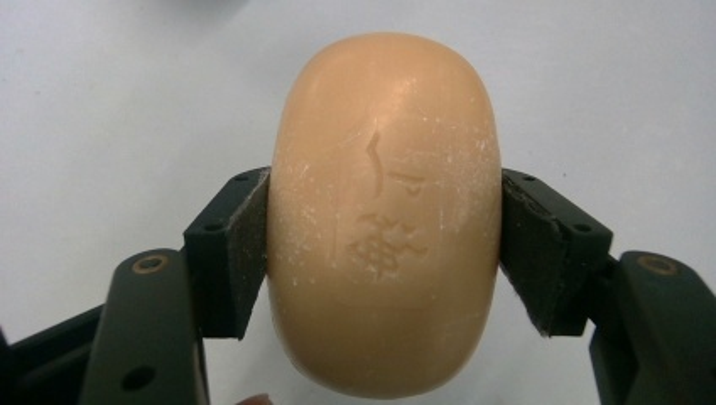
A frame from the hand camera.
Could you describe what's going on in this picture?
Two black gripper fingers are closed around the sides of a smooth, rounded, peach-coloured bar that looks like soap. The bar has characters pressed into its face and a few pale specks on it. Behind it is a plain, pale grey-white surface.
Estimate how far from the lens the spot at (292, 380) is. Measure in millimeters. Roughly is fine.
Roughly 159 mm.
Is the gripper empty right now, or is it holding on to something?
It is holding something between its two fingers.
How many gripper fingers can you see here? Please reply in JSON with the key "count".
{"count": 2}
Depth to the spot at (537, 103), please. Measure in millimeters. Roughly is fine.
Roughly 180 mm.
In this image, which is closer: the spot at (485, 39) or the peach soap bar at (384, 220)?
The peach soap bar at (384, 220).
